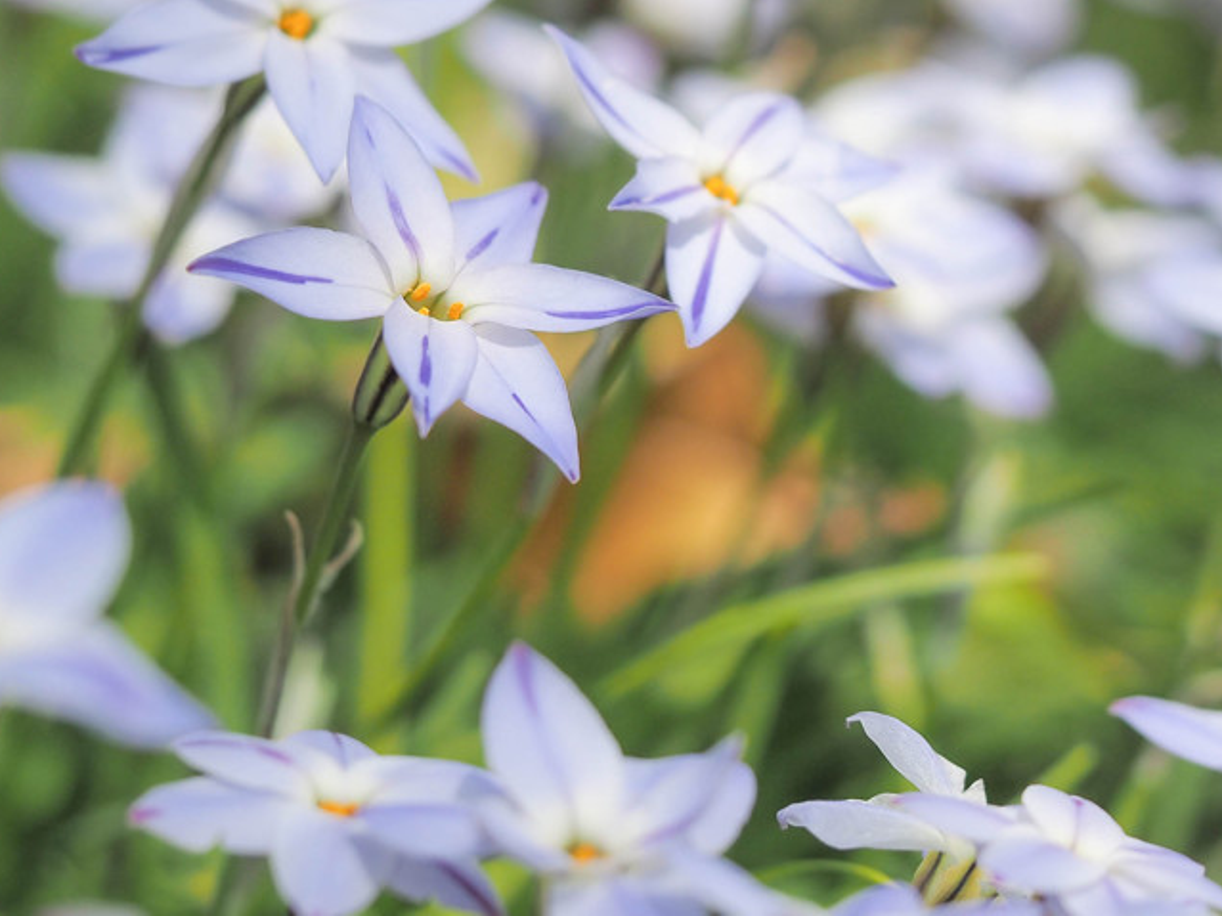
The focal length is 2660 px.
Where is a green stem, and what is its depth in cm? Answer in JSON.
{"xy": [152, 270], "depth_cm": 23.0}
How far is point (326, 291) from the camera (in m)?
0.206
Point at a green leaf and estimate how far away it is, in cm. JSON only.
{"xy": [823, 609], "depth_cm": 25.7}
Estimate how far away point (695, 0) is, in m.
0.320
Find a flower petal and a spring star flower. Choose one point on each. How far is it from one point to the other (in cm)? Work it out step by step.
Flower petal: at (102, 687), depth ≈ 18.6 cm
Spring star flower: at (440, 285), depth ≈ 21.6 cm
Gap across the image ≈ 3.4 cm
Depth gap = 21.6 - 18.6 = 3.0 cm
Total distance = sqrt(gap across the image^2 + depth gap^2) = sqrt(3.4^2 + 3.0^2) = 4.5 cm
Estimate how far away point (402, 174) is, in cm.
21.1
